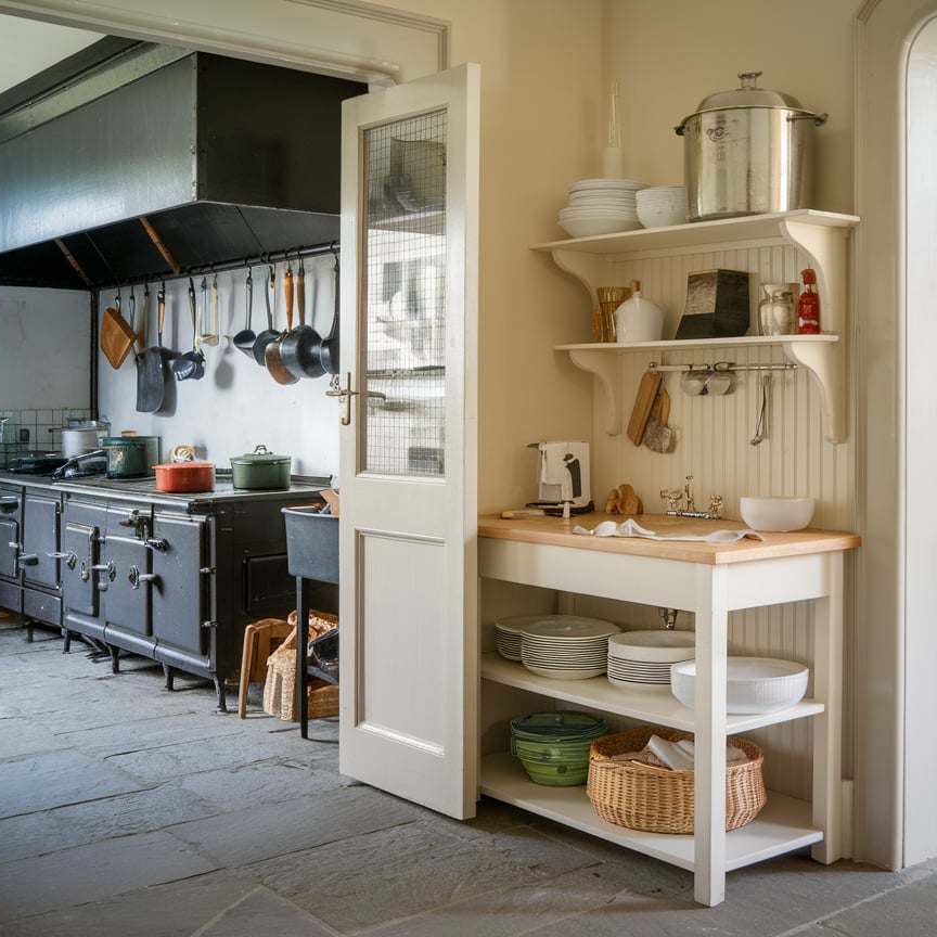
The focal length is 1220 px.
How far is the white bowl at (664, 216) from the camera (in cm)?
370.5
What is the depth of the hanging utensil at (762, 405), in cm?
370.7
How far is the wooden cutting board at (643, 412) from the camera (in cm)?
403.5
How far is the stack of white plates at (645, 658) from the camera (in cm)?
354.5
